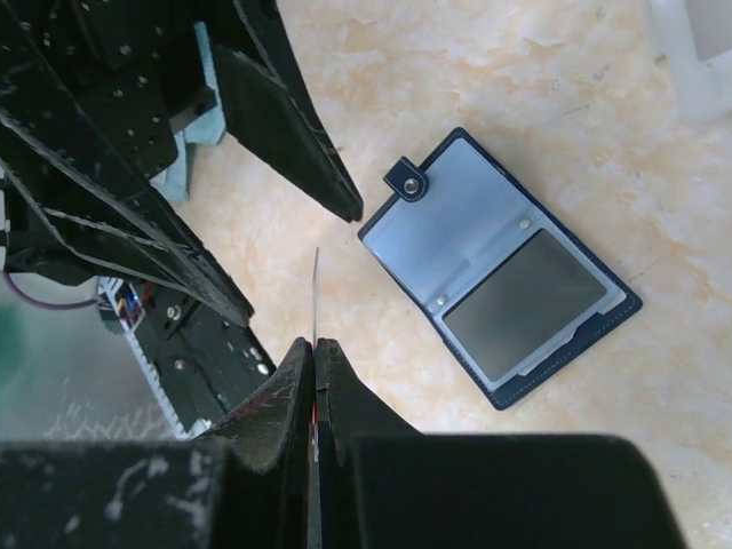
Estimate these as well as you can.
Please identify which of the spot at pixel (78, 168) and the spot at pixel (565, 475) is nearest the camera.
spot at pixel (565, 475)
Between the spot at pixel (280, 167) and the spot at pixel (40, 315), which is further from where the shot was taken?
spot at pixel (40, 315)
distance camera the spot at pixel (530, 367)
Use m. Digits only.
0.303
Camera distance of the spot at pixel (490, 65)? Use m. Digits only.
0.345
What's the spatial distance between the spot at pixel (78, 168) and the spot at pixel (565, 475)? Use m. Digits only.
0.144
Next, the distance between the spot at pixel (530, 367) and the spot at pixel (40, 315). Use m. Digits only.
0.606
